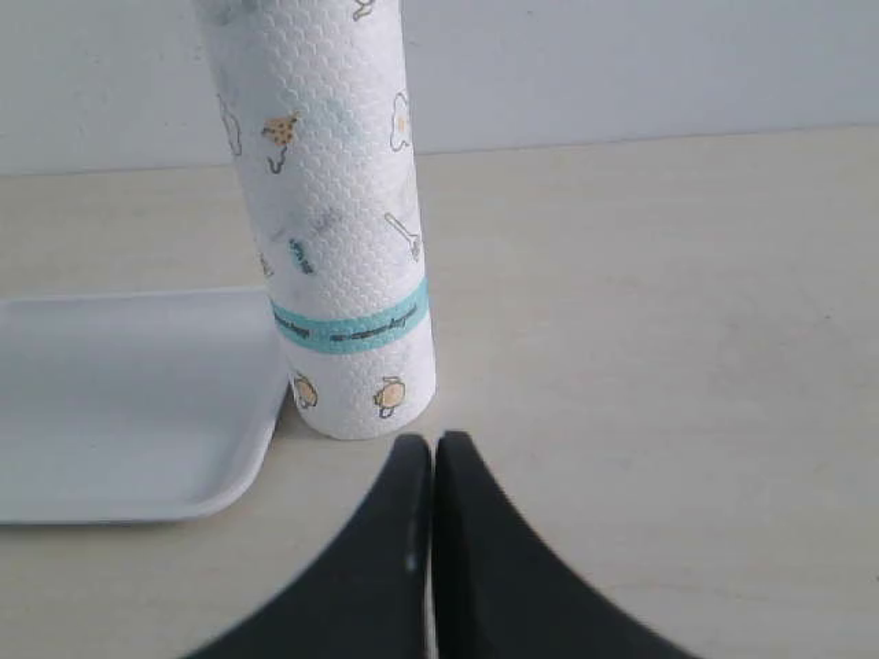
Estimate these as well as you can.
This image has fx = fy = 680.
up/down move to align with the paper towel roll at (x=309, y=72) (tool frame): up 2.5 inches
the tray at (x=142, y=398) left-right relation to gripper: left
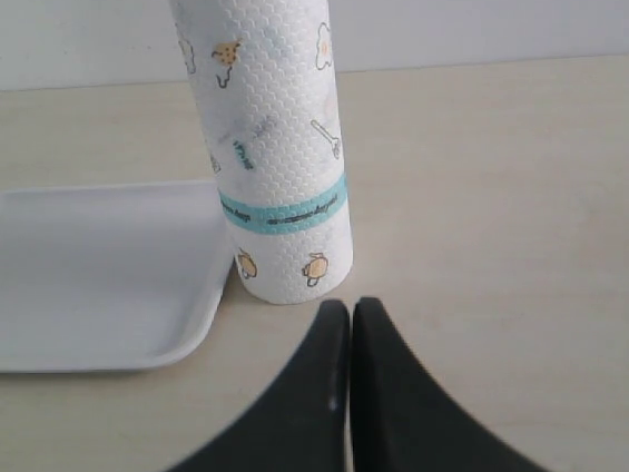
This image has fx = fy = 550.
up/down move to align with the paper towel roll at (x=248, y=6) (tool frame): up 2.5 inches
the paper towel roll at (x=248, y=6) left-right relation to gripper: left
